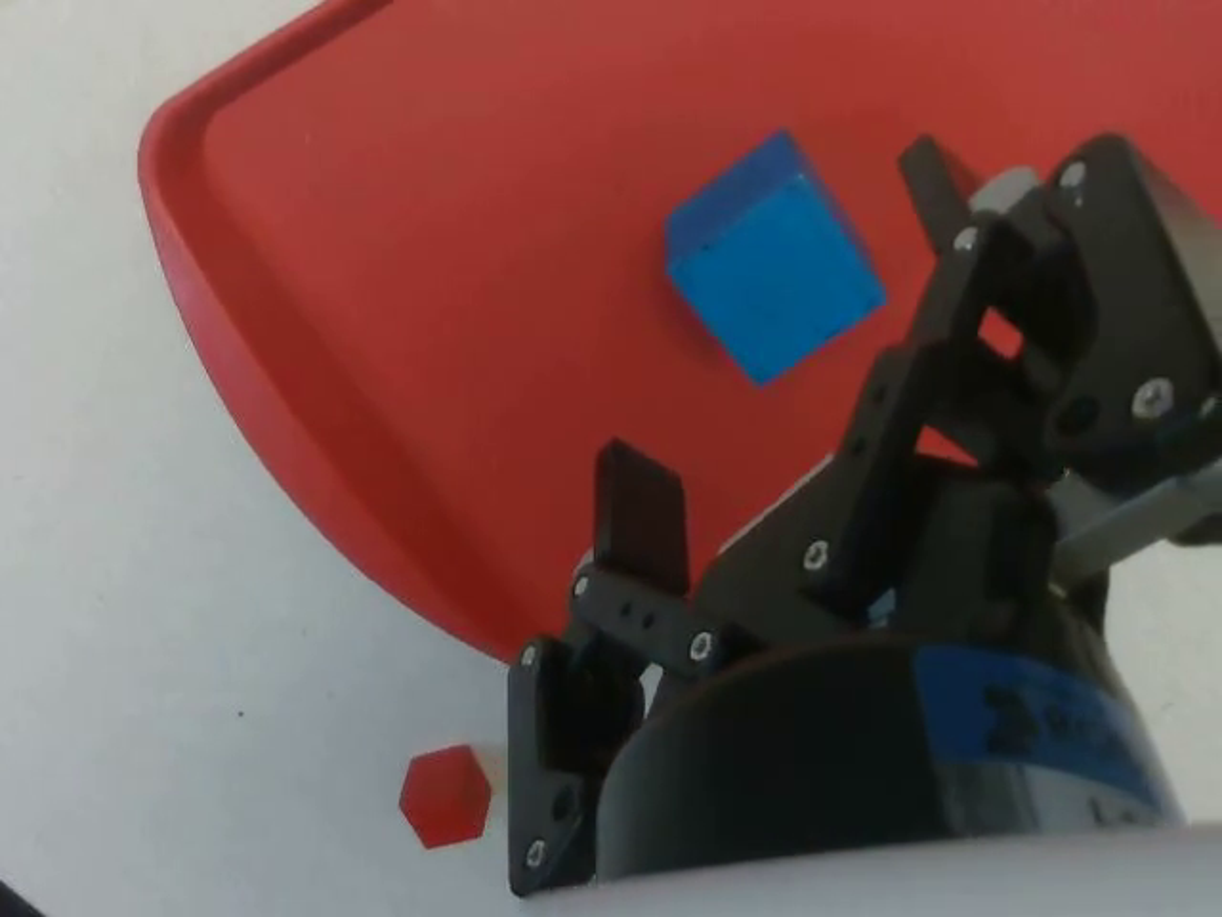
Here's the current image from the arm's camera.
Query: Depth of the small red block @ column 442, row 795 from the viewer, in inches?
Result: 20.0
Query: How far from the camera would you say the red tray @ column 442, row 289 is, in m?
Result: 0.408
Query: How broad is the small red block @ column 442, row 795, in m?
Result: 0.044
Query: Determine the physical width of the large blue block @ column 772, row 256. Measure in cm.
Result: 5.3
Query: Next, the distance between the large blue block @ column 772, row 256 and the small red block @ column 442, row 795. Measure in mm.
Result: 288
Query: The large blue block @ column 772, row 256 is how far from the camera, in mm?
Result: 349
